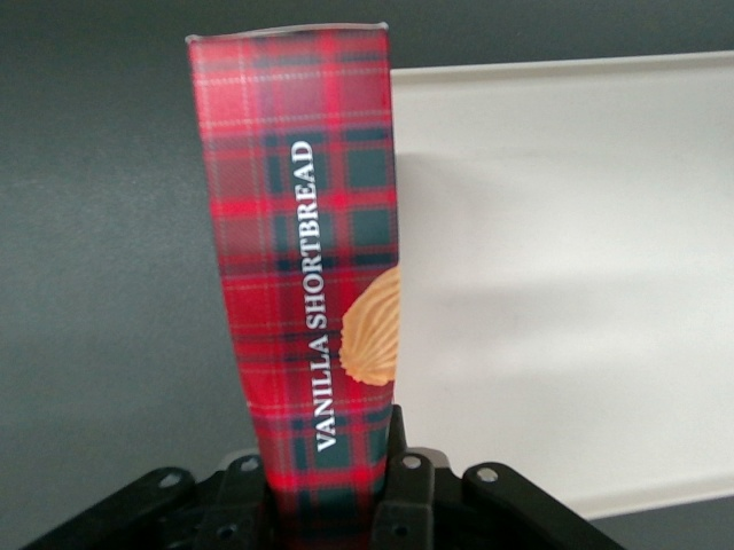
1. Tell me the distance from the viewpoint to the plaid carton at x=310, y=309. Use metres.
approximately 0.100m
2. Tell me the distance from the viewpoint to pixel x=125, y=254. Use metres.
approximately 0.238m
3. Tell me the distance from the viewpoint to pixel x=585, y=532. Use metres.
approximately 0.088m
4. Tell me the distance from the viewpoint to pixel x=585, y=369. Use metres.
approximately 0.269m
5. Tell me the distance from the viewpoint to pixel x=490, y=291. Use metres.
approximately 0.260m
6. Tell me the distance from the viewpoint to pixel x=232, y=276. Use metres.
approximately 0.099m
